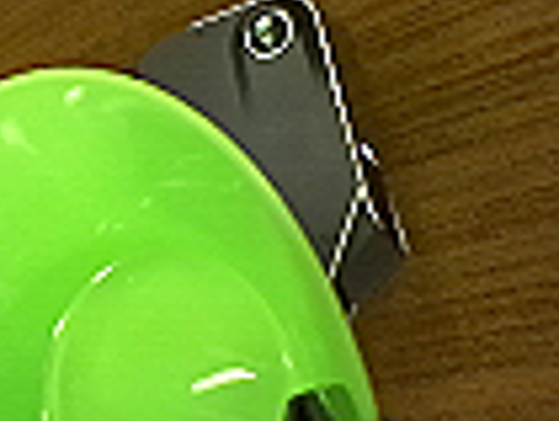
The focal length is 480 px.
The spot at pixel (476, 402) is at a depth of 76.8 centimeters.
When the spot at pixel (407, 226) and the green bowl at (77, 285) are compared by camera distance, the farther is the spot at pixel (407, 226).
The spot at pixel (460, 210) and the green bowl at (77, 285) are 64.0 centimeters apart.
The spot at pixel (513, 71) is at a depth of 70.9 centimeters.
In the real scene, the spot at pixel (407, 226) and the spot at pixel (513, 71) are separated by 26.8 centimeters, point to point.
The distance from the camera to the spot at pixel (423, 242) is 75.0 centimeters.
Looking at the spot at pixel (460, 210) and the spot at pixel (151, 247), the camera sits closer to the spot at pixel (151, 247).
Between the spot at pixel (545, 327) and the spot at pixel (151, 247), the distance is 72.5 centimeters.
